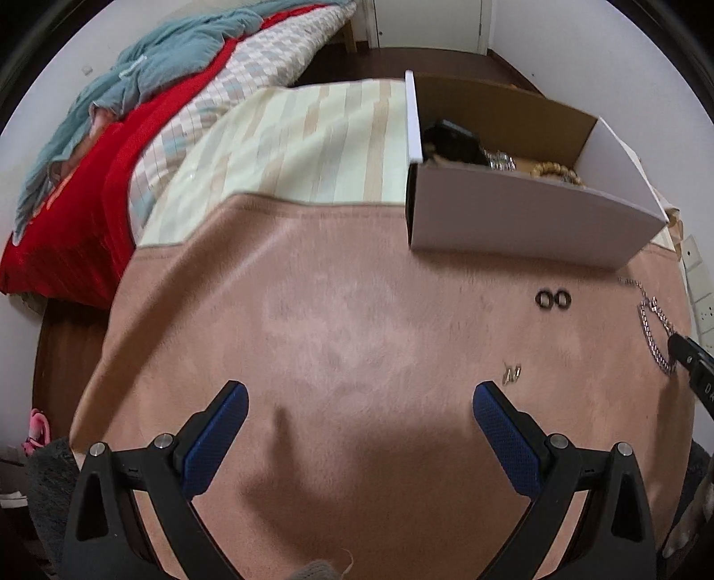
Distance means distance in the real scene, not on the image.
distance between the point at 394,261 and the point at 572,181: 8 inches
distance camera to the point at 542,287: 6 inches
the point at 572,181 depth from viewpoint: 7 inches
the point at 326,536/the point at 184,409 closer to camera: The point at 326,536
the point at 356,215 distance to camera: 7 inches
